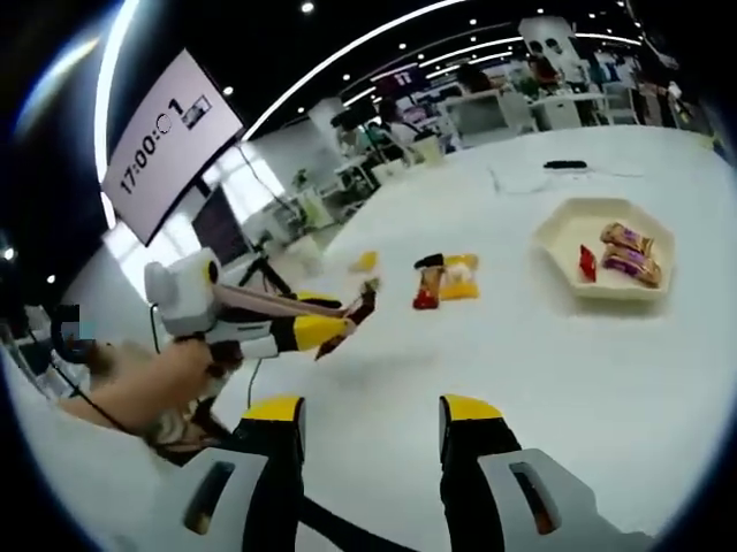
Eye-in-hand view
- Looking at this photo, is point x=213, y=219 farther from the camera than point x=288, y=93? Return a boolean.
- False
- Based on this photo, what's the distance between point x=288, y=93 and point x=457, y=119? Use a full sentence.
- The direct distance between point x=288, y=93 and point x=457, y=119 works out to 368.1 cm.
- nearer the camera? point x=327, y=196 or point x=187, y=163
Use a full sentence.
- Of point x=327, y=196 and point x=187, y=163, nearest the camera position is point x=187, y=163.
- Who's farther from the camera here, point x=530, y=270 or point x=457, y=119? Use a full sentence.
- As for point x=530, y=270 and point x=457, y=119, the farther away is point x=457, y=119.
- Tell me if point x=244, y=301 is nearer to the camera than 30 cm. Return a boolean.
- True
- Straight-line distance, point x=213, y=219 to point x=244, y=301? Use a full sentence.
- From point x=213, y=219 to point x=244, y=301 it is 59.3 cm.
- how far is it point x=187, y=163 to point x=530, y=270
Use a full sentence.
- The distance of point x=187, y=163 from point x=530, y=270 is about 78.8 cm.
